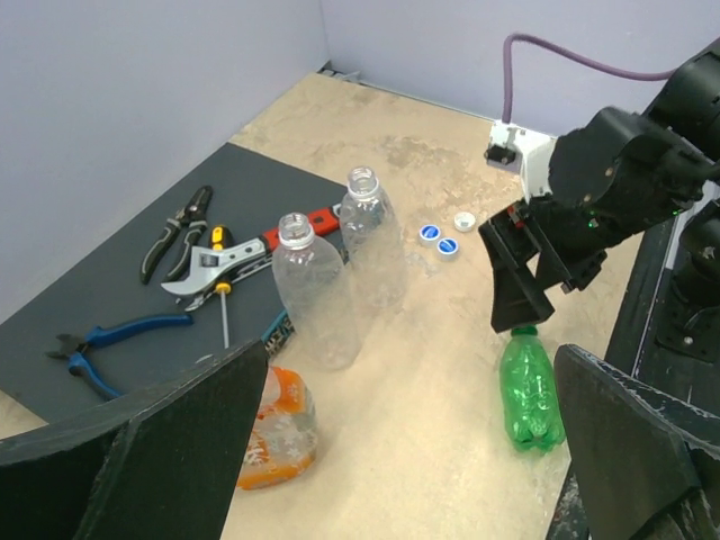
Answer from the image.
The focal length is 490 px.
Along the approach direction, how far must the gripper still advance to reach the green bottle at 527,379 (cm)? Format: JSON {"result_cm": 18.1}
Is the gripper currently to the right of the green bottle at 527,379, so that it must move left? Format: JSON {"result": false}
